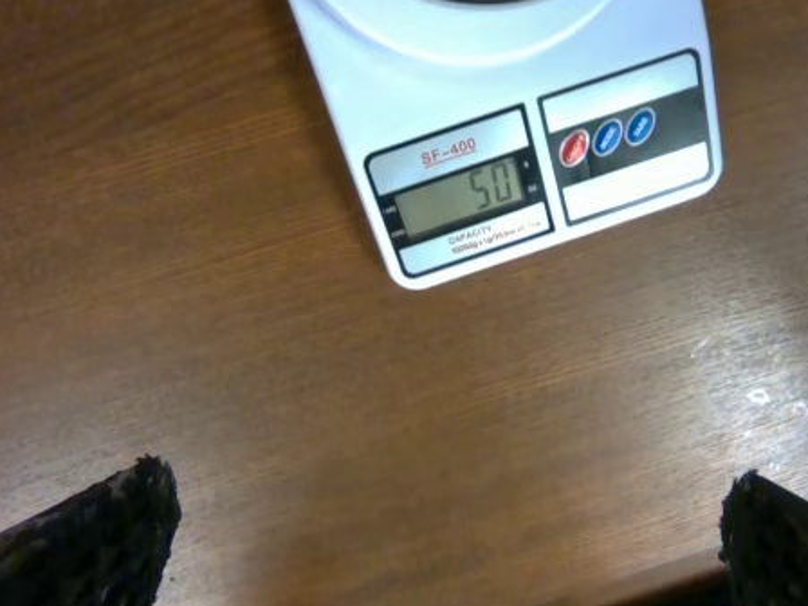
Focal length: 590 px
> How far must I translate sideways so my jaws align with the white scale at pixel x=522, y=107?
Should be 25 millimetres to the right.
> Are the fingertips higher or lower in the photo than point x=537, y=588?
The fingertips are higher in the photo.
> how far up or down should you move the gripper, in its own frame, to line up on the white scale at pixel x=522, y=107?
Move 37 millimetres up.
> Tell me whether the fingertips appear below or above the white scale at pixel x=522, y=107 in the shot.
In the shot, the fingertips are below the white scale at pixel x=522, y=107.
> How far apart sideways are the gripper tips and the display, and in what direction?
Something like 10 millimetres to the right.
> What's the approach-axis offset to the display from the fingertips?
About 168 millimetres, forward only.
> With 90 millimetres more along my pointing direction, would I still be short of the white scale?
Yes
